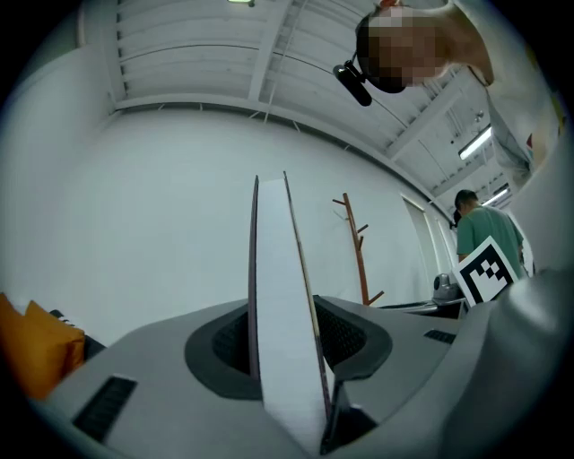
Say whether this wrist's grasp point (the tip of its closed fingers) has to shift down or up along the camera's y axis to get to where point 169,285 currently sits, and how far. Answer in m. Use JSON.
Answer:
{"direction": "down", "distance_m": 0.189}

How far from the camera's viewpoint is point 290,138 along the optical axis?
124.8 centimetres

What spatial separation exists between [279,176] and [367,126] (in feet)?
4.969

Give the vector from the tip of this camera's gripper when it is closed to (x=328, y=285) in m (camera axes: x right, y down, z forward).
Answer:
(0.225, 0.254, 0.594)

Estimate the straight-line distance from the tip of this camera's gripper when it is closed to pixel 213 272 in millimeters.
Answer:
577

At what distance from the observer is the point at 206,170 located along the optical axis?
77.5 cm

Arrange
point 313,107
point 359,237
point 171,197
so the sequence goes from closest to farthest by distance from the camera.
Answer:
point 171,197 → point 359,237 → point 313,107

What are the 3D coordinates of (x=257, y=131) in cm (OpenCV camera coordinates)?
(-28.6, -98.2, 114.4)

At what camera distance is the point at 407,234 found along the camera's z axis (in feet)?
4.097

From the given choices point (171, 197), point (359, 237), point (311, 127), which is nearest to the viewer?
point (171, 197)

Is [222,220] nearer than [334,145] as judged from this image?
Yes

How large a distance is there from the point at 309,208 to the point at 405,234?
1240 millimetres

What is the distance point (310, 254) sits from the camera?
2.473 feet

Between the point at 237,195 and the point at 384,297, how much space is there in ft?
3.971

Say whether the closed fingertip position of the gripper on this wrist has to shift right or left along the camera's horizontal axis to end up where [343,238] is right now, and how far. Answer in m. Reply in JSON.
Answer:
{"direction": "right", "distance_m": 0.385}

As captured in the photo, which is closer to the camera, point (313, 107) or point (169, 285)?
point (169, 285)

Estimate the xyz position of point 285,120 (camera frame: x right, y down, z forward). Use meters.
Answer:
(-0.014, -1.334, 1.370)

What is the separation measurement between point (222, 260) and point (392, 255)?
4.245ft

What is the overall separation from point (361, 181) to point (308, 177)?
0.713 meters

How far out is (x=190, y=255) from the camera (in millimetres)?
547

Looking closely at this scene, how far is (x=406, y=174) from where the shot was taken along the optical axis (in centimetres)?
170.6

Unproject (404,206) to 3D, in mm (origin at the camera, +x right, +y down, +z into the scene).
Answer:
(1620, -331, 1511)

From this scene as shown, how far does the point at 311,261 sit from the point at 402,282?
0.914 meters

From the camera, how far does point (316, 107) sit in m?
1.219

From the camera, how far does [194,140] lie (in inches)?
33.66

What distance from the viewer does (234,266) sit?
598 mm
